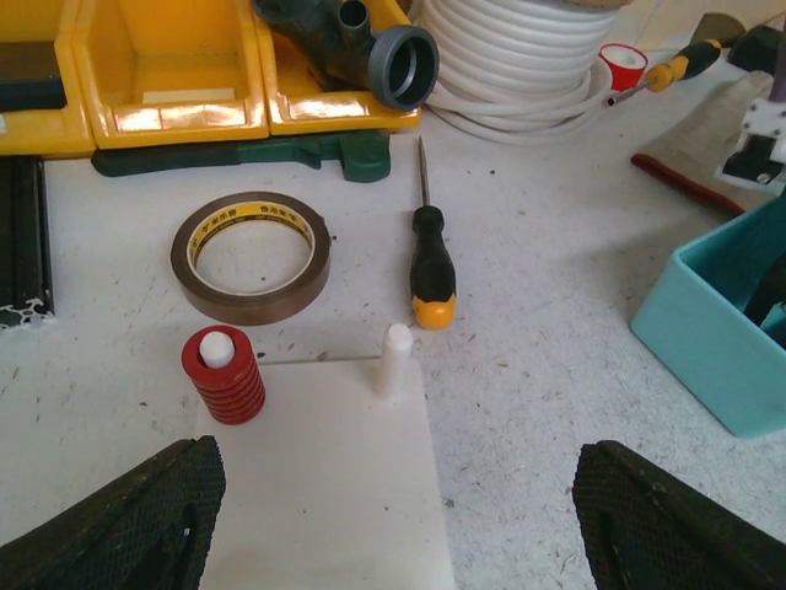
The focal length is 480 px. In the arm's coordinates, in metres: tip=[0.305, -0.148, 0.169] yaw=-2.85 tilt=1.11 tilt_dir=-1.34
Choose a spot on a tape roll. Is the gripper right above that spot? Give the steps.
Tape roll: pixel (260, 307)
Spot straight below the gripper: (372, 580)
Error right in the picture ≈ -0.071 m
Error up in the picture ≈ 0.137 m
Picture right, in the arm's axes = (cos(yaw), sin(yaw)) = (cos(-2.85), sin(-2.85)) = (-0.958, -0.287)
Picture up, in the arm's axes = (-sin(yaw), cos(yaw)) = (0.287, -0.958)
Move = error right × picture right + error up × picture up = -0.071 × (-0.958, -0.287) + 0.137 × (0.287, -0.958) = (0.107, -0.111) m
New position = tip + move = (0.305, -0.148) + (0.107, -0.111) = (0.412, -0.259) m
Distance to move = √(0.107² + (-0.111)²) = 0.154 m
Lined up (within 0.02 m)? 0.154 ≥ 0.02, so no
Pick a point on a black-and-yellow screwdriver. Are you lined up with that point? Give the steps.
Black-and-yellow screwdriver: pixel (432, 273)
Spot straight below the gripper: (372, 580)
Error right in the picture ≈ 0.031 m
Error up in the picture ≈ 0.164 m
Picture right, in the arm's axes = (cos(yaw), sin(yaw)) = (cos(-2.85), sin(-2.85)) = (-0.958, -0.287)
Picture up, in the arm's axes = (-sin(yaw), cos(yaw)) = (0.287, -0.958)
Move = error right × picture right + error up × picture up = 0.031 × (-0.958, -0.287) + 0.164 × (0.287, -0.958) = (0.017, -0.166) m
New position = tip + move = (0.305, -0.148) + (0.017, -0.166) = (0.322, -0.314) m
Distance to move = √(0.017² + (-0.166)²) = 0.167 m
Lined up (within 0.02 m)? 0.167 ≥ 0.02, so no
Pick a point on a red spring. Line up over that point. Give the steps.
Red spring: pixel (230, 390)
Spot straight below the gripper: (372, 580)
Error right in the picture ≈ -0.068 m
Error up in the picture ≈ 0.067 m
Picture right, in the arm's axes = (cos(yaw), sin(yaw)) = (cos(-2.85), sin(-2.85)) = (-0.958, -0.287)
Picture up, in the arm's axes = (-sin(yaw), cos(yaw)) = (0.287, -0.958)
Move = error right × picture right + error up × picture up = -0.068 × (-0.958, -0.287) + 0.067 × (0.287, -0.958) = (0.084, -0.045) m
New position = tip + move = (0.305, -0.148) + (0.084, -0.045) = (0.389, -0.193) m
Distance to move = √(0.084² + (-0.045)²) = 0.095 m
Lined up to begin with (within 0.02 m)? 0.095 ≥ 0.02, so no
